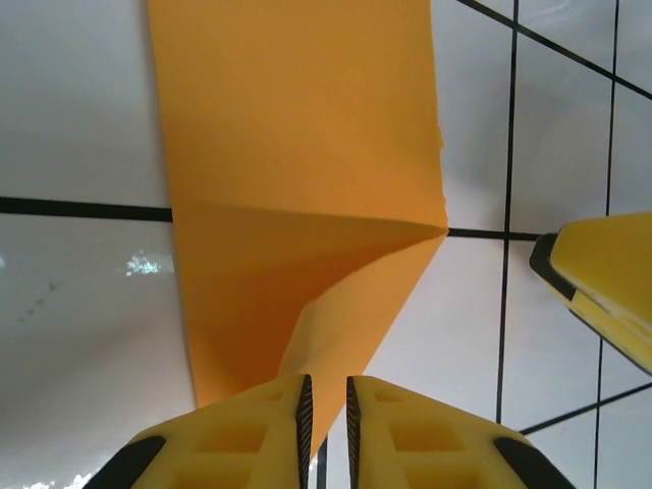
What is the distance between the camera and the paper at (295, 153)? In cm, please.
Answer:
The paper at (295, 153) has a depth from the camera of 13.2 centimeters.
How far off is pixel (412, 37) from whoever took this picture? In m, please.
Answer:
Pixel (412, 37) lies at roughly 0.156 meters from the camera.
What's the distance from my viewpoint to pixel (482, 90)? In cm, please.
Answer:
Seen from the camera, pixel (482, 90) lies at a depth of 17.9 centimeters.
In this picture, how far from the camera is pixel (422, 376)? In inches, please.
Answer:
Relative to the camera, pixel (422, 376) sits at a depth of 6.5 inches.
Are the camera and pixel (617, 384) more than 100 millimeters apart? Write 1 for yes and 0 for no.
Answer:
1
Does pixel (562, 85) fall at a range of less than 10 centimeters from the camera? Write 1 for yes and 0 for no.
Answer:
0
